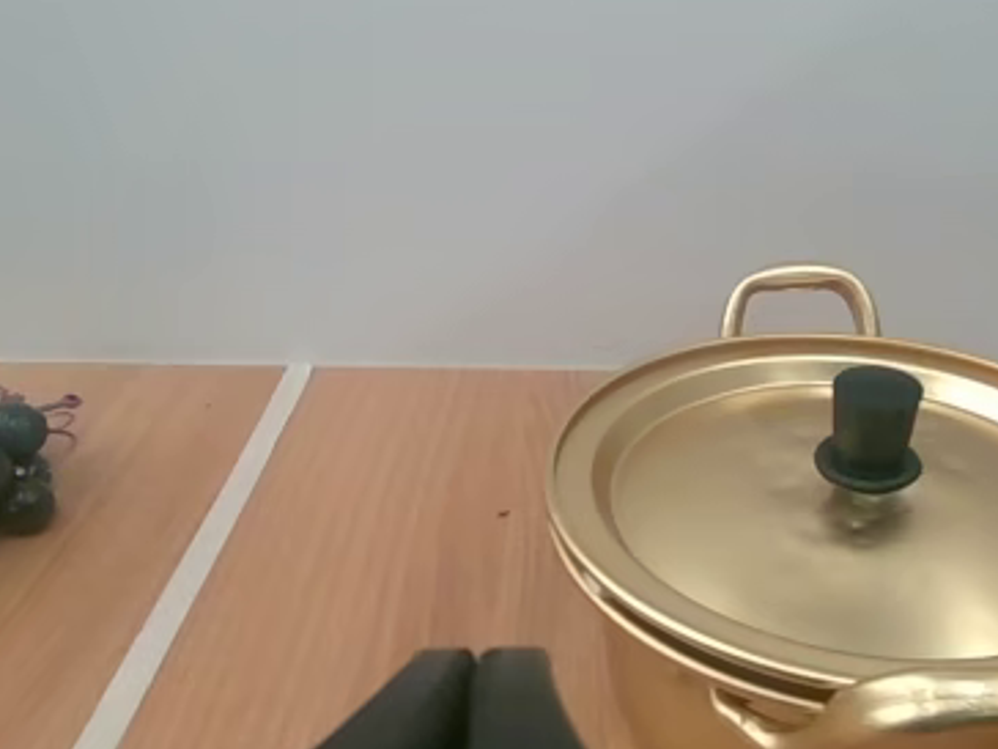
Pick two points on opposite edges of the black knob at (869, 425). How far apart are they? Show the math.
Actual span ≈ 3.4 cm
Edges: (869, 366), (869, 495)
Span in pixels = 495 − 366 = 129 px
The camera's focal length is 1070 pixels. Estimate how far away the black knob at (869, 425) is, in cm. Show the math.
Distance from the camera = focal length × actual span ÷ span in pixels = 1070 × 3.4 ÷ 129 = 28.2 cm
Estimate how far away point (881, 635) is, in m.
0.24
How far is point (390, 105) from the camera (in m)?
0.43
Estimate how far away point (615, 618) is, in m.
0.25
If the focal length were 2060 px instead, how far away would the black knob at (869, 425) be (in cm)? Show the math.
Distance from the camera = focal length × actual span ÷ span in pixels = 2060 × 3.4 ÷ 129 = 54.3 cm
